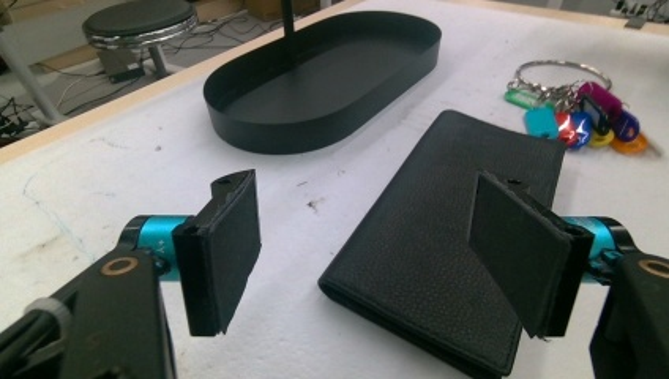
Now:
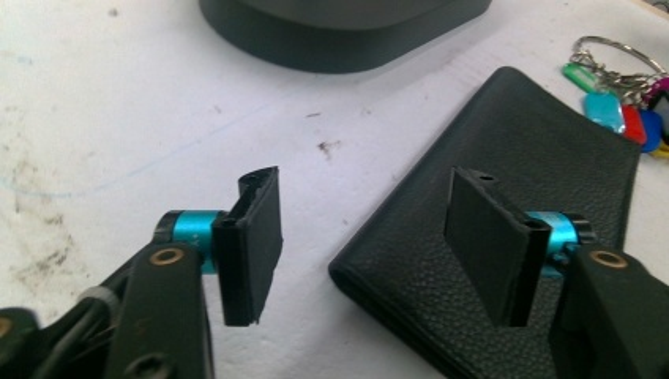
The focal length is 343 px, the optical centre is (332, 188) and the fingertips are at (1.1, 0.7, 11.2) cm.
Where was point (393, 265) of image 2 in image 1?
[375, 273]
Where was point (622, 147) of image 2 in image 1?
[549, 149]
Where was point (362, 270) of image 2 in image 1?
[346, 281]
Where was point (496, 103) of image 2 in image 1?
[441, 138]
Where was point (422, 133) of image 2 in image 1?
[386, 177]
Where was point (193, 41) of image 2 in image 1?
[212, 153]
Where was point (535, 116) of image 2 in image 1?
[475, 141]
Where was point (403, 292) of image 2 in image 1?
[389, 297]
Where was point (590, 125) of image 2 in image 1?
[521, 137]
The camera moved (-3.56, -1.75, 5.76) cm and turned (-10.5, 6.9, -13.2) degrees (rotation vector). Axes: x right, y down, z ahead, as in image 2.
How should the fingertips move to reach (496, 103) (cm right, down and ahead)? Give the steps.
Match in image 1: (441, 138)
Lens distortion: small
Corrected for the turn = (441, 138) rotated by (10.5, -6.9, 13.2) degrees = (416, 97)
Parallax in x = 416 - 496 = -80 px
Pixels from centre = 416 - 332 = 84 px
Depth = (focal length × move right - pixels from centre × move ahead) / parallax = (343 × (-3.56) - 84 × 5.76) / (-80) = (-1221.08 - 483.84) / (-80) = -1704.92 / (-80) = 21.3 cm
Right of the camera = (x - centre x) × depth / focal length = (496 - 332) × 21.3 / 343 = 10.2 cm
Down from the camera = (y - centre y) × depth / focal length = (103 - 188) × 21.3 / 343 = -5.3 cm
Offset = (right, down, depth) - fingertips = (10.2, -5.3, 21.3) - (1.1, 0.7, 11.2) = (9.1, -6.0, 10.1) cm
Is that point where the fingertips would close? no
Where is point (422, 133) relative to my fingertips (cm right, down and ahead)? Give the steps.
Match in image 1: (386, 177)
Lens distortion: small
Corrected for the turn = (386, 177) rotated by (10.5, -6.9, 13.2) degrees = (354, 122)
Parallax in x = 354 - 422 = -68 px
Pixels from centre = 354 - 332 = 22 px
Depth = (focal length × move right - pixels from centre × move ahead) / parallax = (343 × (-3.56) - 22 × 5.76) / (-68) = (-1221.08 - 126.72) / (-68) = -1347.8 / (-68) = 19.8 cm
Right of the camera = (x - centre x) × depth / focal length = (422 - 332) × 19.8 / 343 = 5.2 cm
Down from the camera = (y - centre y) × depth / focal length = (133 - 188) × 19.8 / 343 = -3.2 cm
Offset = (right, down, depth) - fingertips = (5.2, -3.2, 19.8) - (1.1, 0.7, 11.2) = (4.1, -3.9, 8.6) cm
Is that point where the fingertips would close? no
